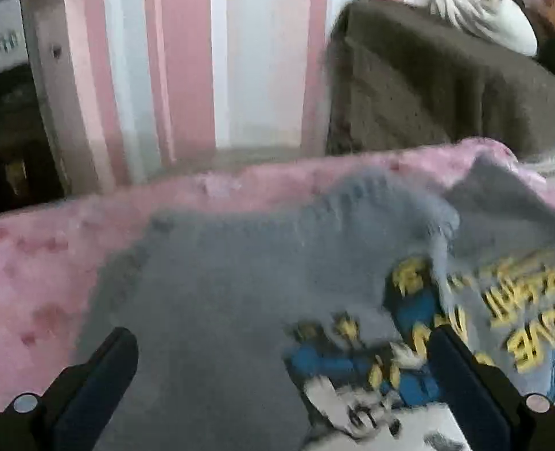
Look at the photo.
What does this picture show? A grey garment with a colourful print lies on a pink patterned surface, with two black gripper fingers reaching in at the bottom and striped fabric behind.
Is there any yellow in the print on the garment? Yes, there is.
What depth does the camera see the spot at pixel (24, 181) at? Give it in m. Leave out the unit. 0.511
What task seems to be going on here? Handling or folding clothing.
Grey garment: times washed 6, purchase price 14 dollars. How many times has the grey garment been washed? The grey garment has been washed 6 times.
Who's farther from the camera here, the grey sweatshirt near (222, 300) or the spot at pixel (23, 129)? spot at pixel (23, 129)
